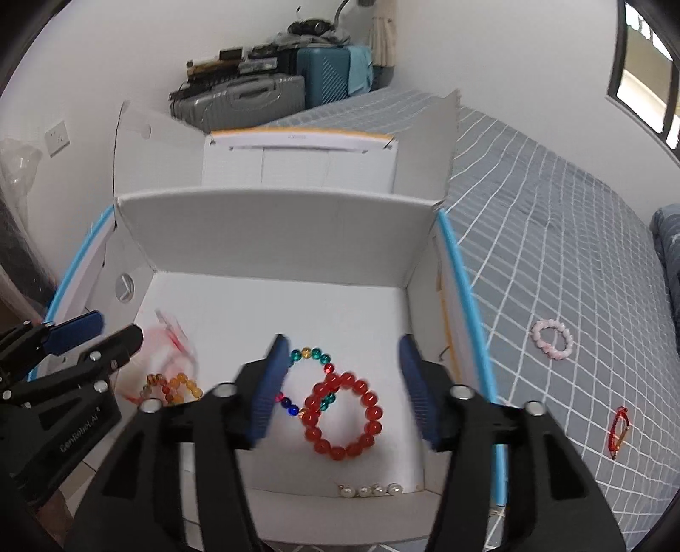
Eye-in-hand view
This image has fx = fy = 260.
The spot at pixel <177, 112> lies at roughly 570 millimeters from the camera.
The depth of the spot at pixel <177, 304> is 258 millimeters.
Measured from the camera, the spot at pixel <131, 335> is 117 millimeters away.
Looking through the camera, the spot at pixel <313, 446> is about 188 millimeters away.
